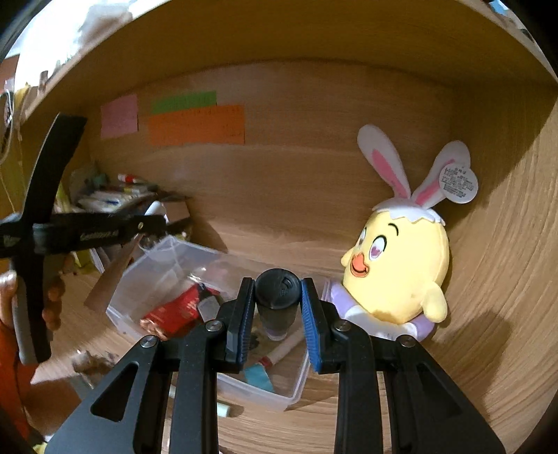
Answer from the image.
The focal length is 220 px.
depth reading for the surface at (124, 185): 0.376 metres
distance from camera to the surface at (225, 75): 0.263 metres
greater camera distance (the surface at (452, 212), the surface at (259, 73)): the surface at (259, 73)
the surface at (376, 164) camera range: 0.257 metres
dist the surface at (299, 170) to the surface at (452, 212): 0.236 metres
